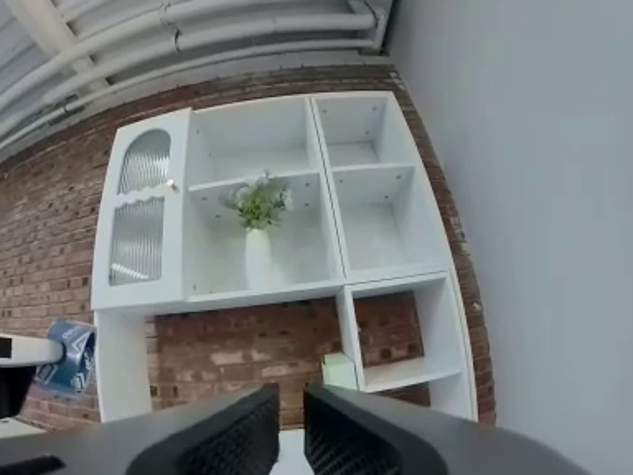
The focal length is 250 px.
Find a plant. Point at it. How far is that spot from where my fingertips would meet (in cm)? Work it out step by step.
Where the fingertips would meet: pixel (275, 385), depth: about 10.7 cm
Plant: pixel (261, 200), depth: about 65.5 cm
Forward = object depth - fingertip depth = 65.5 - 10.7 = 54.8 cm
Right of the fingertips: about -7.4 cm
Down from the fingertips: about -23.6 cm
Total distance = sqrt(forward^2 + right^2 + down^2) = sqrt(54.8^2 + (-7.4)^2 + (-23.6)^2) = 60.1 cm
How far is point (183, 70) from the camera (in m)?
1.177
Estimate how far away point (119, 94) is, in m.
1.272
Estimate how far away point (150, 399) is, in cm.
79.0
